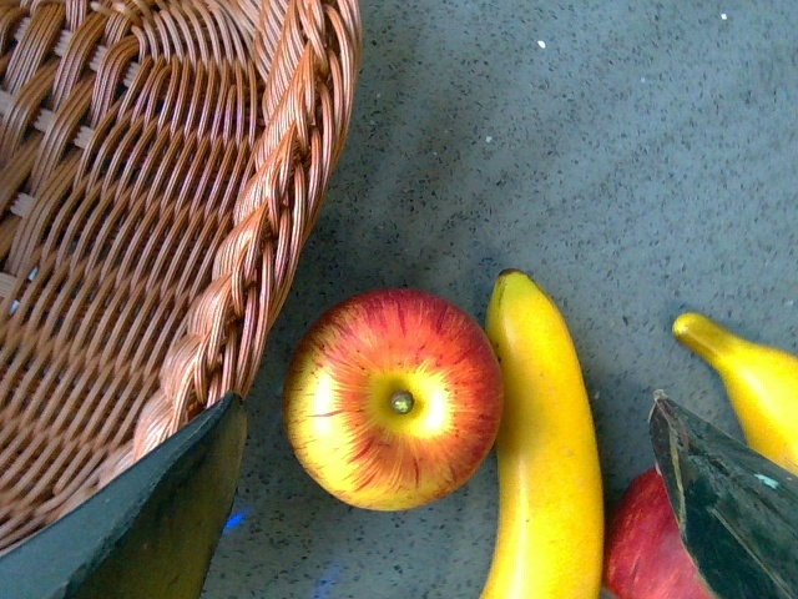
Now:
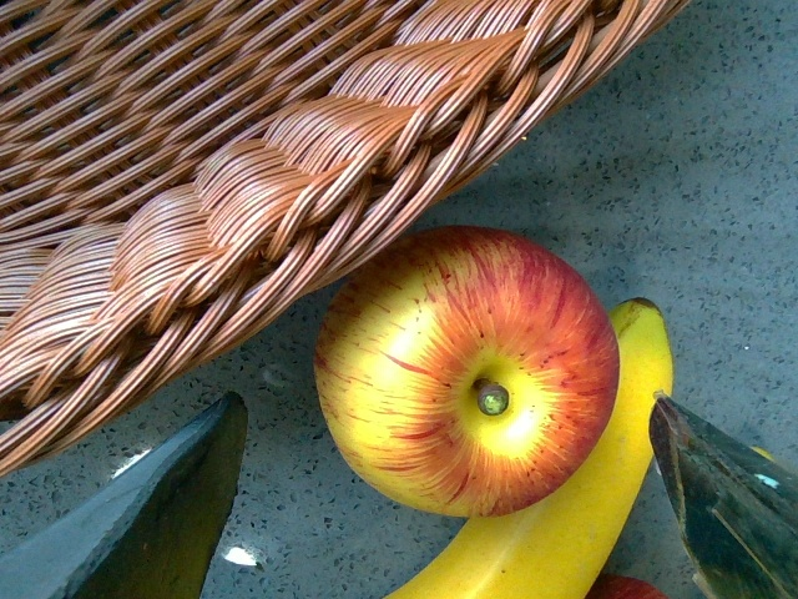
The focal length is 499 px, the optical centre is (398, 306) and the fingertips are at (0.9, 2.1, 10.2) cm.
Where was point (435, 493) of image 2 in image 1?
[403, 484]
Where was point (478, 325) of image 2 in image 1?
[356, 363]
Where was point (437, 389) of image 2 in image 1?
[354, 417]
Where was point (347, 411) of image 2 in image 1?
[315, 466]
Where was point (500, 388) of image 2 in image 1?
[402, 392]
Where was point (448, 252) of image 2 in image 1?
[319, 332]
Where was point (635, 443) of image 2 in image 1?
[554, 370]
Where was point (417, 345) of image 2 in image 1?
[326, 398]
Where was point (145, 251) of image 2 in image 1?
[145, 446]
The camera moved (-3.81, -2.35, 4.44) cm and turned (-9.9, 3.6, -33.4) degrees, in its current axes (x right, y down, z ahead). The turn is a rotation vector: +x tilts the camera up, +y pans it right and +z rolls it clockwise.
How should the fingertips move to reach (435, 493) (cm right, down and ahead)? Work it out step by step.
Match in image 1: (403, 484)
Lens distortion: small
With the camera's turn undone = (403, 484) rotated by (9.9, -3.6, 33.4) degrees = (302, 363)
Parallax in x = 302 - 435 = -133 px
Pixels from centre = 302 - 398 = -96 px
Depth = (focal length * move right - pixels from centre * move ahead) / parallax = (499 * (-3.81) - (-96) * 4.44) / (-133) = (-1901.19 - (-426.24)) / (-133) = -1474.95 / (-133) = 11.1 cm
Right of the camera = (x - centre x) * depth / focal length = (435 - 398) * 11.1 / 499 = 0.8 cm
Down from the camera = (y - centre y) * depth / focal length = (493 - 306) * 11.1 / 499 = 4.2 cm
Offset = (right, down, depth) - fingertips = (0.8, 4.2, 11.1) - (0.9, 2.1, 10.2) = (-0.1, 2.1, 0.9) cm
Is that point where the fingertips would close? no
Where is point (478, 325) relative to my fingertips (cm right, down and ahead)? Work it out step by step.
Match in image 1: (356, 363)
Lens distortion: small
With the camera's turn undone = (356, 363) rotated by (9.9, -3.6, 33.4) degrees = (326, 240)
Parallax in x = 326 - 478 = -152 px
Pixels from centre = 326 - 398 = -72 px
Depth = (focal length * move right - pixels from centre * move ahead) / parallax = (499 * (-3.81) - (-72) * 4.44) / (-152) = (-1901.19 - (-319.68)) / (-152) = -1581.51 / (-152) = 10.4 cm
Right of the camera = (x - centre x) * depth / focal length = (478 - 398) * 10.4 / 499 = 1.7 cm
Down from the camera = (y - centre y) * depth / focal length = (325 - 306) * 10.4 / 499 = 0.4 cm
Offset = (right, down, depth) - fingertips = (1.7, 0.4, 10.4) - (0.9, 2.1, 10.2) = (0.8, -1.7, 0.2) cm
Is that point where the fingertips would close? maybe
